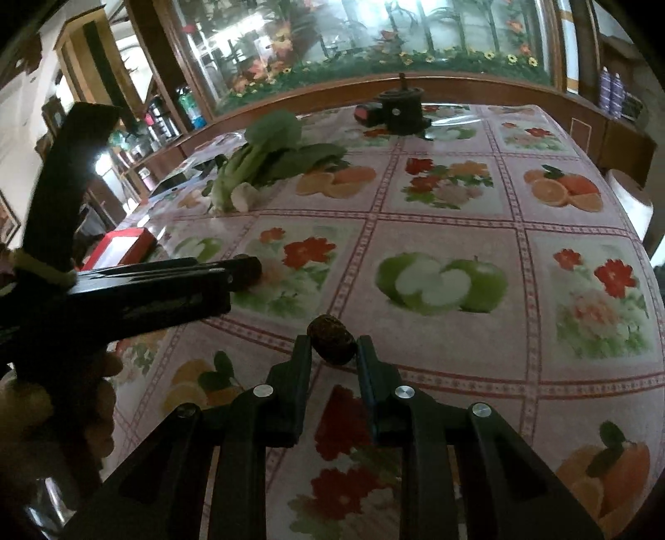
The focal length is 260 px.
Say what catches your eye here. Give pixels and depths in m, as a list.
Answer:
- tabletop [437, 332]: 0.130 m
- dark brown date [333, 339]: 0.122 m
- pale round bulb [244, 195]: 0.248 m

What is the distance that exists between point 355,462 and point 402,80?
387 mm

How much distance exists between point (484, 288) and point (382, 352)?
7.3 centimetres

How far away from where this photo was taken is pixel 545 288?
11.7cm

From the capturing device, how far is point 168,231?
308 millimetres

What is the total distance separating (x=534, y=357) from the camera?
98 millimetres

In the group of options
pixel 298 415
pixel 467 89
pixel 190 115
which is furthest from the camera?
pixel 190 115

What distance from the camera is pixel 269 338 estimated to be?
0.514 ft

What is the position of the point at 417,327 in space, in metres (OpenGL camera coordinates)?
(0.049, -0.028, -0.135)

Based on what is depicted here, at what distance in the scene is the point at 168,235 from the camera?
0.970ft

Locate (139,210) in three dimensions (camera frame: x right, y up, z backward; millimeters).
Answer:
(-412, 143, -425)

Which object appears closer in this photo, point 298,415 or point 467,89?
point 298,415

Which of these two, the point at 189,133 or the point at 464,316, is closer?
the point at 464,316

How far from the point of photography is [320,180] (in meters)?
0.263

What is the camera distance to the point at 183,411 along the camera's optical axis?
0.063m

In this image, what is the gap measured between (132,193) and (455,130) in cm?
239.3

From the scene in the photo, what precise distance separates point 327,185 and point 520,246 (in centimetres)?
19.0

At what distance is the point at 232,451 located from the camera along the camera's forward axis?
51 mm
